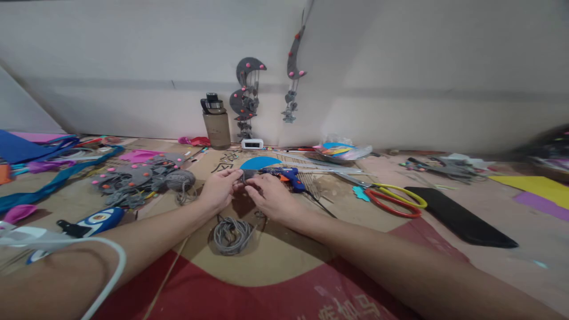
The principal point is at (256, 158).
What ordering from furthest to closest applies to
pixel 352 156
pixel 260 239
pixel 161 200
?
pixel 352 156
pixel 161 200
pixel 260 239

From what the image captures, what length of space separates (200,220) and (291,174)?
9.85 inches

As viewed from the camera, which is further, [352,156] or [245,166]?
[352,156]

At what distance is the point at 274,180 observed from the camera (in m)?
0.280

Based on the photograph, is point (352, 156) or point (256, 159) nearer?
point (256, 159)

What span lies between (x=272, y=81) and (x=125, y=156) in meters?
0.573

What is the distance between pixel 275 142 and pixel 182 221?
1.538ft

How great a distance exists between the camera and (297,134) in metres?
0.540

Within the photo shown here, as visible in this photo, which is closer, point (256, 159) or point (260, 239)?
point (260, 239)

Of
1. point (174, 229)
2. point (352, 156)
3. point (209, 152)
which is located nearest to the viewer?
point (174, 229)

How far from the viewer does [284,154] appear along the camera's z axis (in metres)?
0.522

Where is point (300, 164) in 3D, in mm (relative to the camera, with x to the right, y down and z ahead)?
(145, 28, 463)

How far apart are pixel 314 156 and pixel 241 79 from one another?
40.3 centimetres

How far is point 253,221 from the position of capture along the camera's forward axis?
264mm

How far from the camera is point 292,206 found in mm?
233

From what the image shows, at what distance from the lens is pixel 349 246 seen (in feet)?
0.618

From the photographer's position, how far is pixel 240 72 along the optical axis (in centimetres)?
39.5

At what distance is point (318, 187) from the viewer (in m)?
0.367

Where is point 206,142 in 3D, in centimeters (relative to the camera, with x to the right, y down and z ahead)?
(-20.7, -8.5, 57.6)

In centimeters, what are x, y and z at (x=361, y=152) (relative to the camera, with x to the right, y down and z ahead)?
(32.8, -2.6, 43.9)

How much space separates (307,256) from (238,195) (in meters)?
0.182

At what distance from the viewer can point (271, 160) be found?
0.325 metres

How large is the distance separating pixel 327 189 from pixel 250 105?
382mm
